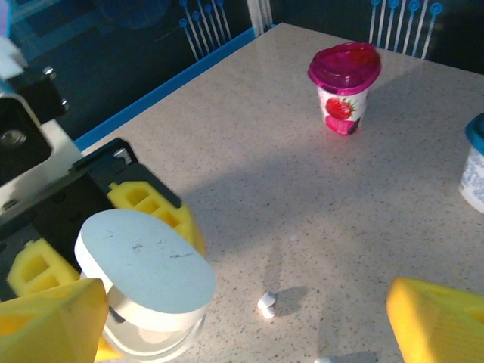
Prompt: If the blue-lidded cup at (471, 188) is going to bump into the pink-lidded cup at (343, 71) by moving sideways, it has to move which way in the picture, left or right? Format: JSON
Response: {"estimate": "left"}

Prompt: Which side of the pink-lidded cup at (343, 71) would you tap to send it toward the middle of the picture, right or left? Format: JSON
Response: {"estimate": "right"}

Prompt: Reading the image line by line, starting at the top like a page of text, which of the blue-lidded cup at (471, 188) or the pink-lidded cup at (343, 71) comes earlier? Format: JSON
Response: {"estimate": "the pink-lidded cup"}

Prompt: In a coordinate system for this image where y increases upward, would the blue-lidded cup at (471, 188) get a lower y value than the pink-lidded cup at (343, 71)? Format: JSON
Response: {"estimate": "yes"}

